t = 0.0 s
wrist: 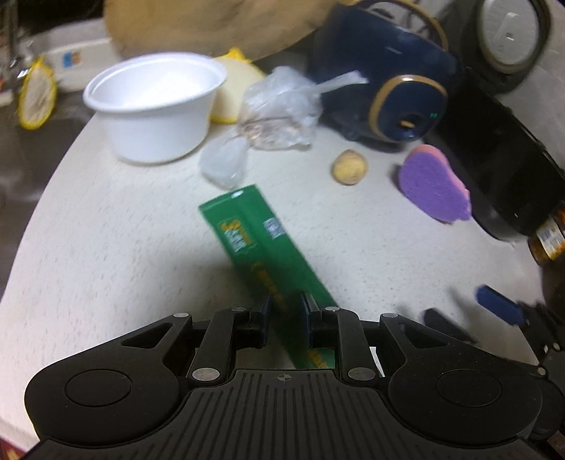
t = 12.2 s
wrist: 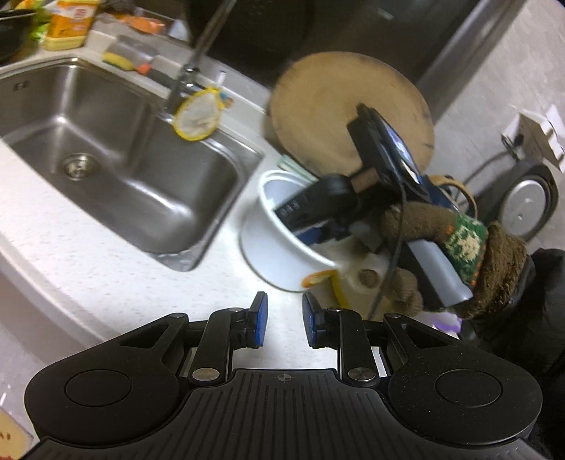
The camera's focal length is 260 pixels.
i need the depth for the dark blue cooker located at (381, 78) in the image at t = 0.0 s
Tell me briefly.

Estimated at 25.8 centimeters.

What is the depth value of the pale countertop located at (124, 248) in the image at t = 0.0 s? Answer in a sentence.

The pale countertop located at (124, 248) in the image at t = 0.0 s sits about 18.6 centimeters away.

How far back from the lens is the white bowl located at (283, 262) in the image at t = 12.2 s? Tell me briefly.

Estimated at 26.4 centimeters.

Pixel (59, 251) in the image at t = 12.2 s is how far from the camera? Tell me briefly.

Estimated at 17.0 centimeters.

